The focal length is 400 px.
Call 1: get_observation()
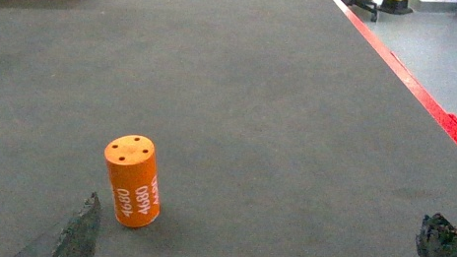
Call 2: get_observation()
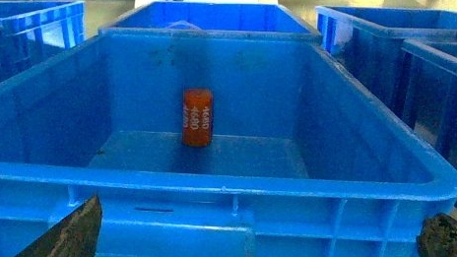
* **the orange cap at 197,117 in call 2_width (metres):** 0.040
